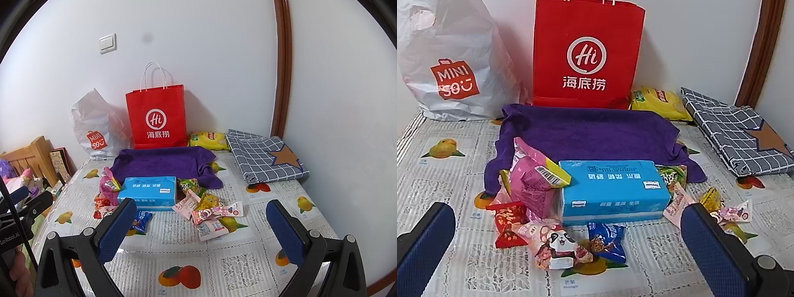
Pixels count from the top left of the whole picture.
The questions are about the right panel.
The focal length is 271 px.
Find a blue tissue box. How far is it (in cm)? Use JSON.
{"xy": [615, 190], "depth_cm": 36.0}
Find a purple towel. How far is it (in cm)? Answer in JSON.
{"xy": [587, 135], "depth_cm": 57.1}
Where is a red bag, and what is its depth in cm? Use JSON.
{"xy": [589, 52], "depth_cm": 55.9}
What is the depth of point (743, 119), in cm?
67.5
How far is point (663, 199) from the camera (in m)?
0.36
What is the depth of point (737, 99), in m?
0.79
